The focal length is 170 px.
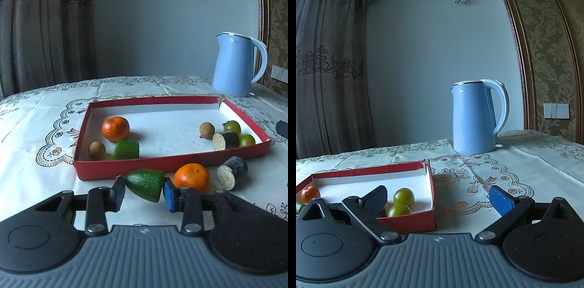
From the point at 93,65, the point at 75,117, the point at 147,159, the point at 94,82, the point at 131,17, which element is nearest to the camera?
the point at 147,159

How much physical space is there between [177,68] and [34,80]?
3.116 ft

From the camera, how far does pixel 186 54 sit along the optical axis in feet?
3.37

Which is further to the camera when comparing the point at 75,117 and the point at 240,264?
the point at 75,117

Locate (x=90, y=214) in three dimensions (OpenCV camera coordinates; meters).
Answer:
(-0.026, 0.034, 0.072)

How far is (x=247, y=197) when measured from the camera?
0.17m

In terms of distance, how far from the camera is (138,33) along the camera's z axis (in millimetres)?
1010

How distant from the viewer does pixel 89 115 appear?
0.30m

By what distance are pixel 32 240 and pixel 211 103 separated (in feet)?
1.33

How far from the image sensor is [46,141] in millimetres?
268

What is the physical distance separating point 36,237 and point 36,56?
94.5 cm

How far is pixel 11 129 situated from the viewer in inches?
11.89

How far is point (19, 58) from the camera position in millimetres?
530

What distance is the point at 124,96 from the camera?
0.45 m

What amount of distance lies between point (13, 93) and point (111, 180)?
0.77 m

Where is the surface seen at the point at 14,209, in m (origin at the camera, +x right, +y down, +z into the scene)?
(-0.163, 0.084, 0.148)

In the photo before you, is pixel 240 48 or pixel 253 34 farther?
pixel 253 34

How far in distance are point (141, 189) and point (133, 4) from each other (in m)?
1.29

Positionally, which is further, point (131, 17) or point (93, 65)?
point (93, 65)

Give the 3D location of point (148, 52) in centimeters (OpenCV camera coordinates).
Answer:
(3.4, -66.7, 108.3)

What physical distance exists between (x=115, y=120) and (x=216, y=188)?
0.17m

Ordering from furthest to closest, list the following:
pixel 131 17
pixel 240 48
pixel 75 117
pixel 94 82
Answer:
pixel 131 17, pixel 94 82, pixel 240 48, pixel 75 117

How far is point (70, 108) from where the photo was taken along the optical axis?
0.38 meters
